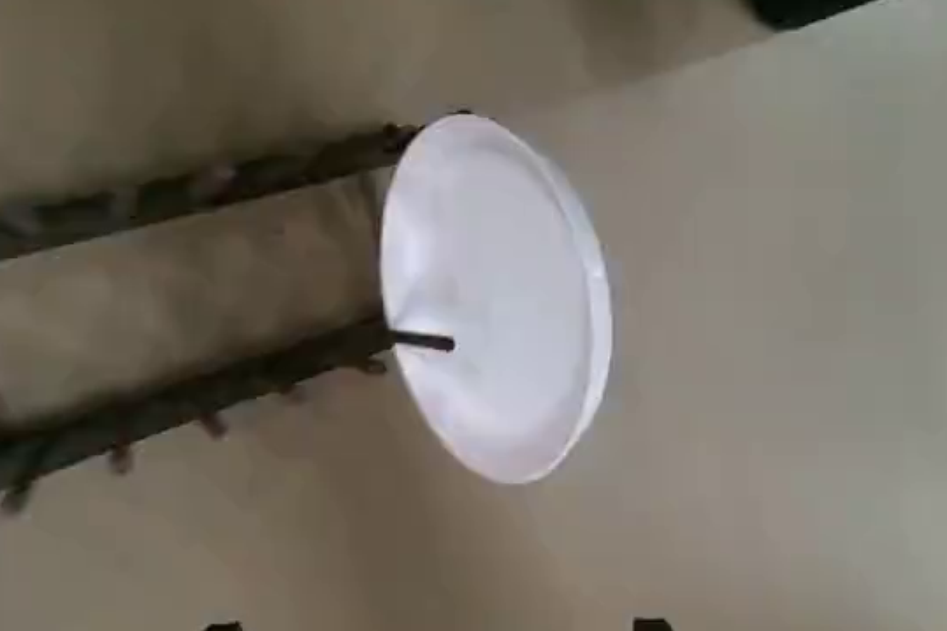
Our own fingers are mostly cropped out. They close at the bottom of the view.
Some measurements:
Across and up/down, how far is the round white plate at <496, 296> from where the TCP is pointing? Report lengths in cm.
right 1.4 cm, up 7.8 cm
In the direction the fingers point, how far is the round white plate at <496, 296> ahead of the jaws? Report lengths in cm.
approximately 19.7 cm
